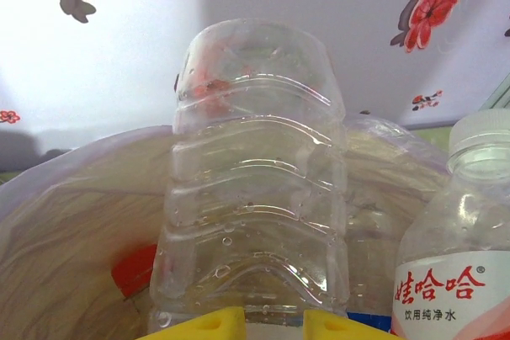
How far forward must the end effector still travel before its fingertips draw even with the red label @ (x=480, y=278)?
It's 0.6 centimetres.
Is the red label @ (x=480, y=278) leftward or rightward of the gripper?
right
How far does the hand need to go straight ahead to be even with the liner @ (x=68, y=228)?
Approximately 5.0 centimetres.
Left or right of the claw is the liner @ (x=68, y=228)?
That's left.
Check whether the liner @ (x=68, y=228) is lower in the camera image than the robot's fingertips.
No.
